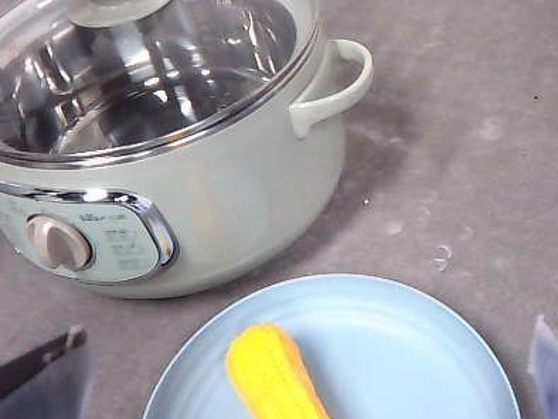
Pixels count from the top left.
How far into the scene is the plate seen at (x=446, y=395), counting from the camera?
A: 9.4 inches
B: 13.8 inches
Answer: B
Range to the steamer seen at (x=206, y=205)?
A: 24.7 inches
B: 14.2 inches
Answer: B
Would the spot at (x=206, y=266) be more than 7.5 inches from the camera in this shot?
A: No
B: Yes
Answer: B
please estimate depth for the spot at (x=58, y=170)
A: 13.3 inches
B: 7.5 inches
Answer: A
